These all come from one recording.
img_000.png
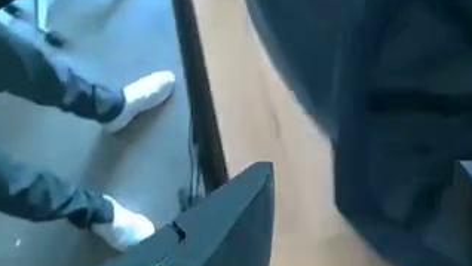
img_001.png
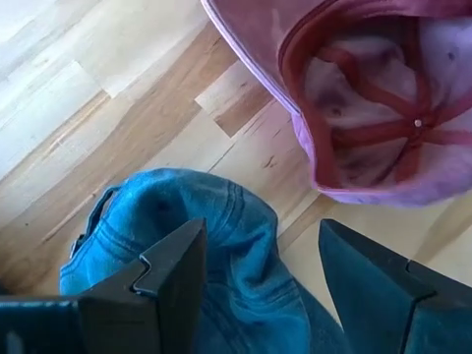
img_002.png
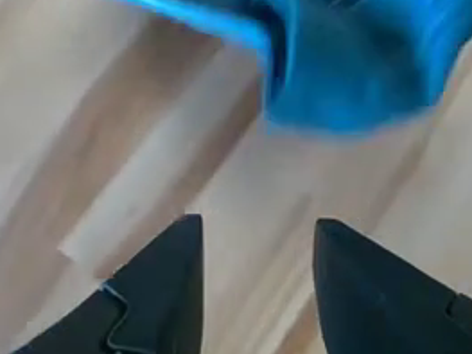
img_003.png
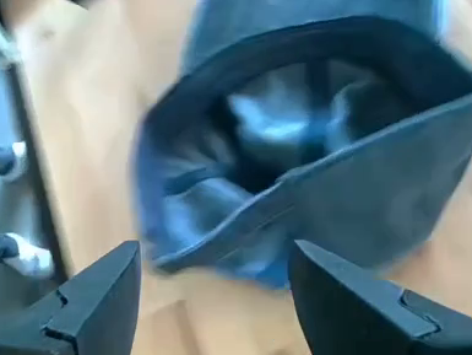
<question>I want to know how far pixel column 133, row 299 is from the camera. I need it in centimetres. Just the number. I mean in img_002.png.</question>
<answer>7.2</answer>
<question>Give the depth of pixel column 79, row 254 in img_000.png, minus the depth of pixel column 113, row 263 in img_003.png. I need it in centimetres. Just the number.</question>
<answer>154.7</answer>
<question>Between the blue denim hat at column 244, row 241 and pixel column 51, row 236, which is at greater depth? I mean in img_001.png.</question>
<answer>pixel column 51, row 236</answer>
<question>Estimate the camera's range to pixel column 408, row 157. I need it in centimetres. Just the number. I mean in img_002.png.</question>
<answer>37.2</answer>
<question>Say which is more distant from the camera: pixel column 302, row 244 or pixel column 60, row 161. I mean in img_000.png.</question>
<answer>pixel column 60, row 161</answer>
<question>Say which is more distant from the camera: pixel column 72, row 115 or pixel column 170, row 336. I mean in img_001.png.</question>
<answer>pixel column 72, row 115</answer>
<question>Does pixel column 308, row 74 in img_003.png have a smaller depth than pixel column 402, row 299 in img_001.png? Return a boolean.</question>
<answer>false</answer>
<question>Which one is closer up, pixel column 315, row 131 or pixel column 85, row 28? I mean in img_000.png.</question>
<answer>pixel column 315, row 131</answer>
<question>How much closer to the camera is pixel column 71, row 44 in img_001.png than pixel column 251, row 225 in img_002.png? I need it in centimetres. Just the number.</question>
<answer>8.6</answer>
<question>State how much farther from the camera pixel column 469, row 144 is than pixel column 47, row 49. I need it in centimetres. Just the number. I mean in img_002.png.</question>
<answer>5.2</answer>
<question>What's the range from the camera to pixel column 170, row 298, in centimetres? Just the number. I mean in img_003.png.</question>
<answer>29.9</answer>
